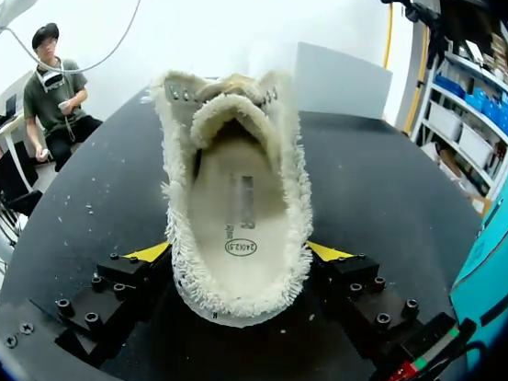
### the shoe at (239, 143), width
Maybe 72 mm.

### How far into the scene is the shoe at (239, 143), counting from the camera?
154 mm or so.

